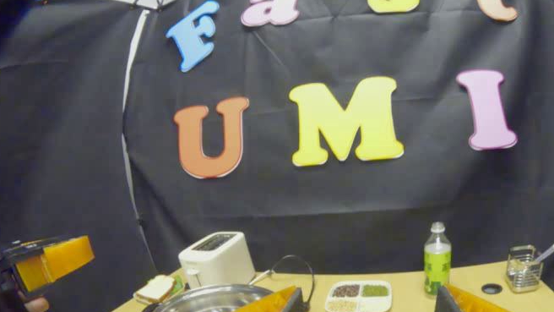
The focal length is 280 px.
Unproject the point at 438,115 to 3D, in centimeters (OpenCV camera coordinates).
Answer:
(49.1, -15.9, 73.5)

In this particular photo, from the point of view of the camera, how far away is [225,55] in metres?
0.943

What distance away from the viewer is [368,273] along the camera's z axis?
79.0 cm

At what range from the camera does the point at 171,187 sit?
95.6 centimetres

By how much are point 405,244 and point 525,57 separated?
879 millimetres

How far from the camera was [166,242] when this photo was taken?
990mm

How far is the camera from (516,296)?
351mm

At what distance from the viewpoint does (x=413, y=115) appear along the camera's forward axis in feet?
2.526

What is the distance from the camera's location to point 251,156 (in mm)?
934

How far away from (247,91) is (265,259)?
664mm

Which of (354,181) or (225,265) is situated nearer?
(225,265)

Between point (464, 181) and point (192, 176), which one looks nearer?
point (464, 181)

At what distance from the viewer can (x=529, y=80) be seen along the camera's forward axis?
0.590 m

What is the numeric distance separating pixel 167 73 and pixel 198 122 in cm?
27.1

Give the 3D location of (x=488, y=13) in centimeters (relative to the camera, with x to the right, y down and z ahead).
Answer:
(70.4, -66.0, 66.0)

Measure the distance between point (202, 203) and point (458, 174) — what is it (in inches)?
34.53

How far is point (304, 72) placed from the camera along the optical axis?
90.3cm

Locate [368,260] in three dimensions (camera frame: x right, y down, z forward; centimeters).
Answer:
(28.5, 39.1, 79.3)

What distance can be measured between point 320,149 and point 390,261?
480 mm

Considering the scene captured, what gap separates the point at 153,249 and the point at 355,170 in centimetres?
88.9

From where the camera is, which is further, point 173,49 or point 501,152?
point 173,49

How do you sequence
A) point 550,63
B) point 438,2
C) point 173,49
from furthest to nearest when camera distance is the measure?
point 173,49 > point 438,2 > point 550,63

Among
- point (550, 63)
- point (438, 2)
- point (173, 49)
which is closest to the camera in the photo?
point (550, 63)
